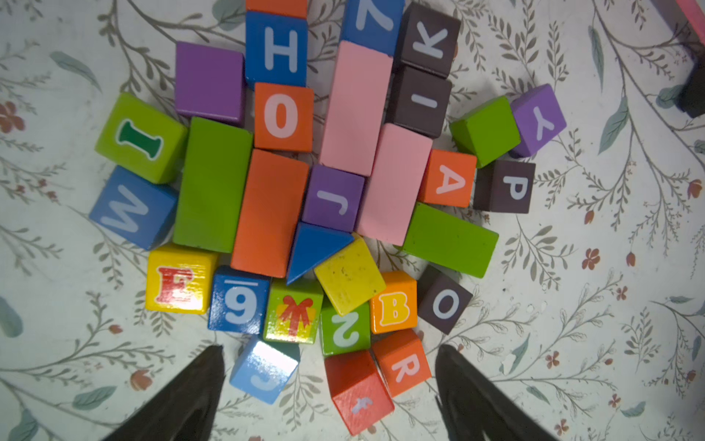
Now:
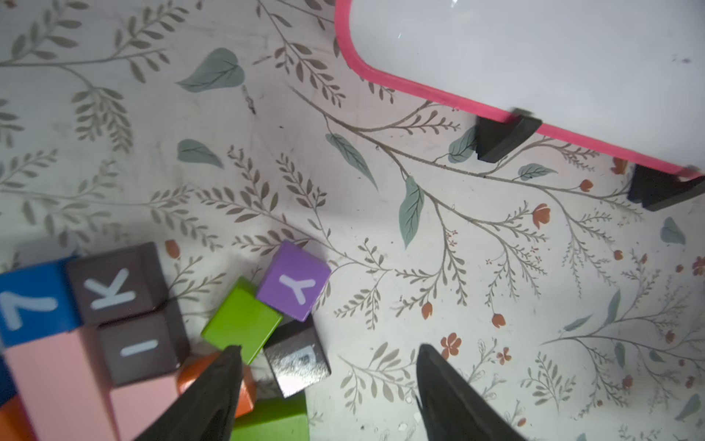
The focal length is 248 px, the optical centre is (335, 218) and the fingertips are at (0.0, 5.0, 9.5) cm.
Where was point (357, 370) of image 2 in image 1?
[522, 236]
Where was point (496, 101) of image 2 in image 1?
out of view
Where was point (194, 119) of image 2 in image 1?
out of view
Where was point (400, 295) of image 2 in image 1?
[577, 192]
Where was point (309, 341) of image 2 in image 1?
[528, 175]
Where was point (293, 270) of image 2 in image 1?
[544, 109]
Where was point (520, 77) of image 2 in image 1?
out of view
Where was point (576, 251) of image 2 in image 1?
out of view
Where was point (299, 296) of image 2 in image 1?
[539, 132]
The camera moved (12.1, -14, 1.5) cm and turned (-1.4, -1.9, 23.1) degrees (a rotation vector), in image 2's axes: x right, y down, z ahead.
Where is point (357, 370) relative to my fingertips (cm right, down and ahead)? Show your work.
Same point in image 1: (522, 236)
Lens distortion: small
Corrected for the turn = (522, 236) rotated by (1.4, 1.9, -23.1) degrees = (526, 152)
Shift in y = 152 - 370 = -218 px
Pixels from centre = 152 - 218 = -66 px
Depth = (focal length * move down - pixels from centre * move ahead) / shift = (248 * (-14) - (-66) * 1.5) / (-218) = (-3472 - (-99)) / (-218) = -3373 / (-218) = 15.5 cm
Right of the camera: about 1.4 cm
Down from the camera: about 8.9 cm
From the fingertips = (right, down, depth) - fingertips = (1.4, 8.9, 15.5) - (0.0, 5.0, 9.5) = (1.4, 3.9, 6.0) cm
If I closed now, would that point be between the fingertips? no
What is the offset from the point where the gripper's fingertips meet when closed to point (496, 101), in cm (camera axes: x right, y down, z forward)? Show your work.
Same point in image 1: out of view, so can't triangulate
Depth: about 13.1 cm
Right of the camera: about 8.6 cm
Down from the camera: about -5.8 cm
From the fingertips = (right, down, depth) - fingertips = (8.6, -5.8, 13.1) - (0.0, 5.0, 9.5) = (8.6, -10.8, 3.6) cm
If I closed now, would that point be between the fingertips? no
